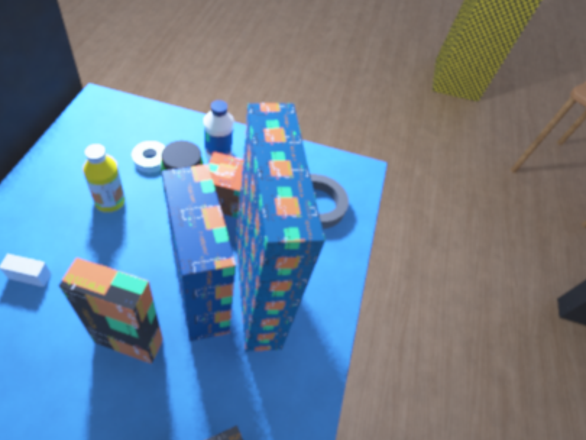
[request] What's the range from the camera to the bottle located at x=103, y=180?
[reply] approx. 0.67 m
[request] Pixel x=546, y=258 vs pixel x=201, y=314: is the first one nearer the camera? (Y/N)
[reply] N
[request] If I'm looking through this camera, how far away is pixel x=481, y=400?
[reply] approx. 1.56 m
[request] I need the actual distance from pixel x=481, y=400 to the bottle located at x=103, y=180, not the on-screen one.
[reply] approx. 1.46 m
[request] How far off is pixel x=22, y=414 from whoever took this picture?
[reply] approx. 0.52 m
[request] depth of pixel x=290, y=288
[reply] approx. 0.48 m
[request] please estimate depth for pixel x=453, y=104
[reply] approx. 2.53 m
